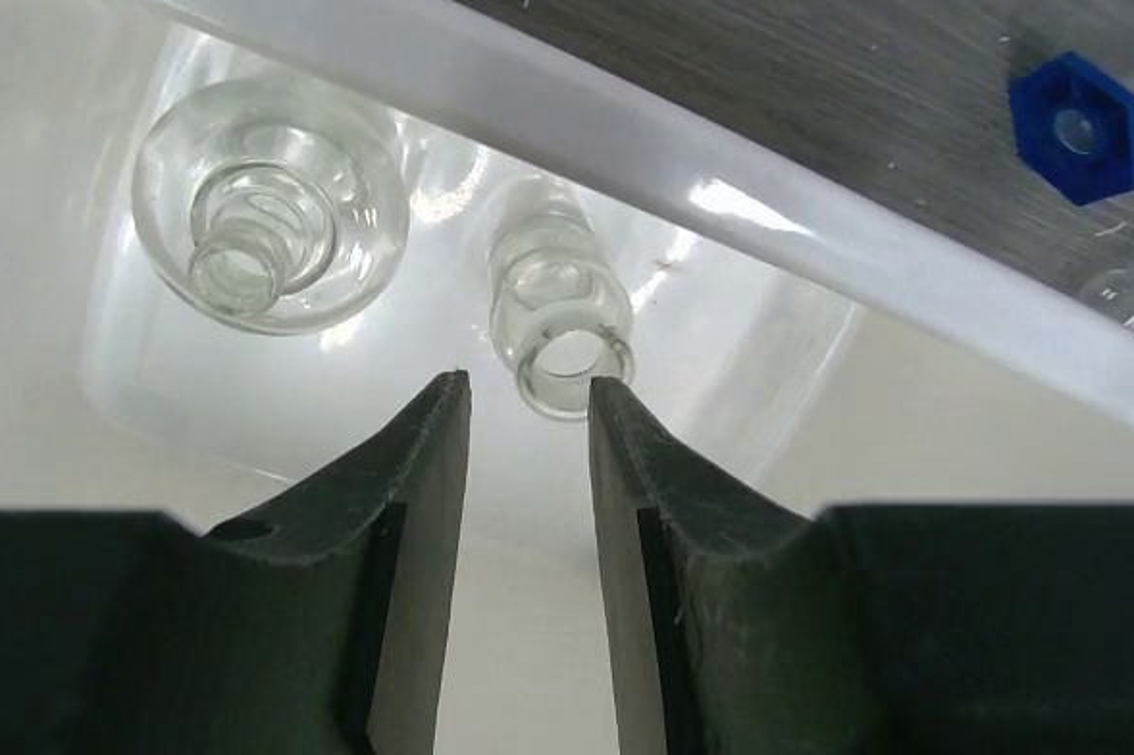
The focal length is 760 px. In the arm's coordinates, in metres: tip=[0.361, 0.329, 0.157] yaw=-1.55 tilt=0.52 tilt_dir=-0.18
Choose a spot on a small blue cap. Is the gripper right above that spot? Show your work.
Small blue cap: at (1081, 128)
Spot straight below the gripper: (491, 213)
Gap right in the image ≈ 0.205 m
Gap up in the image ≈ 0.031 m
Image right, in the arm's axes = (cos(yaw), sin(yaw)) = (cos(-1.55), sin(-1.55)) = (0.021, -1.000)
Image up, in the arm's axes = (-sin(yaw), cos(yaw)) = (1.000, 0.021)
Move = gap right × image right + gap up × image up = 0.205 × (0.021, -1.000) + 0.031 × (1.000, 0.021) = (0.035, -0.204) m
Target = tip + move = (0.361, 0.329) + (0.035, -0.204) = (0.396, 0.125) m
Distance to move = √(0.035² + (-0.204)²) = 0.207 m
Lined up (within 0.02 m)? 0.207 ≥ 0.02, so no
